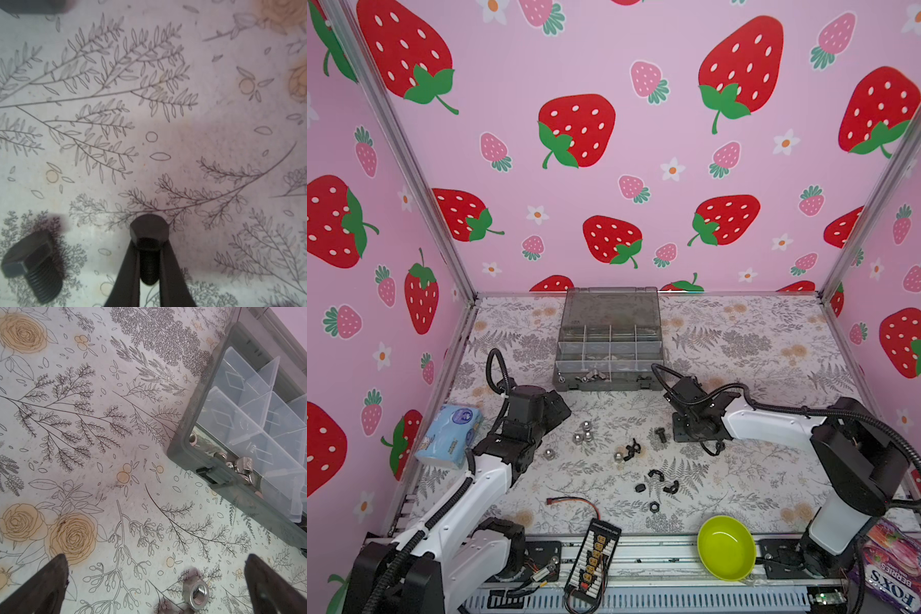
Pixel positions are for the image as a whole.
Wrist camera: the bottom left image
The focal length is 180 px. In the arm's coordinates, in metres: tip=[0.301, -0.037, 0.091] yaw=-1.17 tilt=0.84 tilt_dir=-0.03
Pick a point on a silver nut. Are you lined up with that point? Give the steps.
Silver nut: pixel (197, 593)
Going straight down, the gripper lands at: (117, 543)
Offset right in the image ~ 0.084 m
Offset up in the image ~ -0.049 m
Image right, in the arm's axes = (cos(yaw), sin(yaw)) = (cos(-1.17), sin(-1.17)) = (0.390, -0.921)
Image up, in the arm's axes = (-sin(yaw), cos(yaw)) = (0.921, 0.390)
Move = offset right * image right + offset up * image up = 0.084 * (0.390, -0.921) + (-0.049) * (0.921, 0.390) = (-0.012, -0.096) m
New position = tip + move = (0.301, -0.037) + (-0.012, -0.096) = (0.289, -0.133) m
Distance to move = sqrt((-0.012)**2 + (-0.096)**2) = 0.097 m
Lined up (within 0.02 m)? 0.097 >= 0.02, so no
